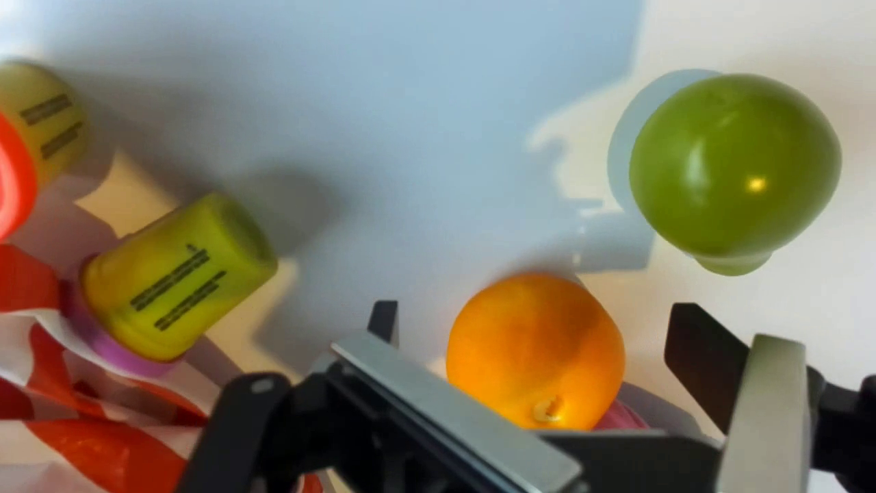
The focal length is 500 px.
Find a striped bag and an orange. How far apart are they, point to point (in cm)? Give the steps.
Striped bag: at (103, 445), depth: about 18.3 cm
Orange: at (537, 349), depth: about 19.5 cm
Gap in the image plane: about 16.3 cm
Depth gap = 19.5 - 18.3 = 1.2 cm
Straight-line distance = sqrt(gap in the image plane^2 + depth gap^2) = sqrt(16.3^2 + 1.2^2) = 16.3 cm
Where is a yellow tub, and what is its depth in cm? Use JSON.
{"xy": [181, 281], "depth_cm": 17.0}
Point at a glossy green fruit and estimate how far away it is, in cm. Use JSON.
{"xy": [736, 164], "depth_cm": 16.6}
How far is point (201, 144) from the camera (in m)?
0.188
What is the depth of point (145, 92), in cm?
17.6
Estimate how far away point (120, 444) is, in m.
0.185
